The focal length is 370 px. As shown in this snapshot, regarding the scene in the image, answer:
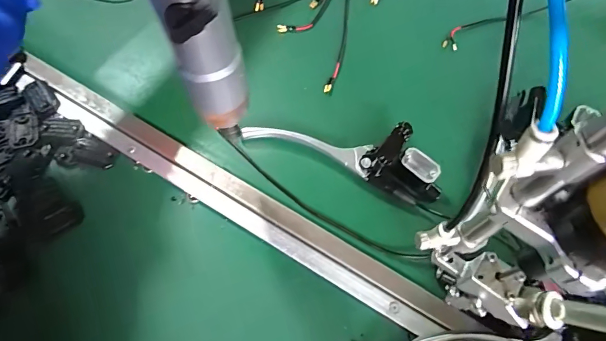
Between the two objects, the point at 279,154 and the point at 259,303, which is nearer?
the point at 259,303

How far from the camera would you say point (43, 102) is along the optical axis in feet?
1.312

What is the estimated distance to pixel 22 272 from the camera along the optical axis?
33.7cm

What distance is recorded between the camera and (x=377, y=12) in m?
0.499

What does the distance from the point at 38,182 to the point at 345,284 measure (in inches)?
12.55

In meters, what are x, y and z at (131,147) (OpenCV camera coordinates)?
(-0.180, -0.024, 0.388)

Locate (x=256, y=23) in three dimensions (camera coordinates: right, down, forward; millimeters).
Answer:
(-59, -186, 471)

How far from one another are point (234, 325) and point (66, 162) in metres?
0.238

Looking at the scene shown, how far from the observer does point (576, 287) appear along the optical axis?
151 millimetres

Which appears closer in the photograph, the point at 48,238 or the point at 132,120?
the point at 48,238

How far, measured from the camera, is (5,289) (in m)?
0.330

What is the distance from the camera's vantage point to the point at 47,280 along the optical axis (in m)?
0.338

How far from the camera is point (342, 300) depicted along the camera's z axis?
13.57 inches

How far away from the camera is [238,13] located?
47.5cm

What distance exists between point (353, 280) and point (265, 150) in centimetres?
15.9

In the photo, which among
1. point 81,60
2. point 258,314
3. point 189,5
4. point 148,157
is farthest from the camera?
point 81,60

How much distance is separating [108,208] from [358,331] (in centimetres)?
26.7

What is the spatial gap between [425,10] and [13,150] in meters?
0.516

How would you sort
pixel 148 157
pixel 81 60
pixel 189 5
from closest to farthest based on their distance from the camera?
pixel 189 5 < pixel 148 157 < pixel 81 60

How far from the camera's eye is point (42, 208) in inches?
14.07

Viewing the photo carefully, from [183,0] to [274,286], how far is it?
26.1 cm

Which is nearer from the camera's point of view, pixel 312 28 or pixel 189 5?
pixel 189 5

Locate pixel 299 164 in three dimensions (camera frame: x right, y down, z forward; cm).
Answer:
(-0.3, -0.7, 39.4)
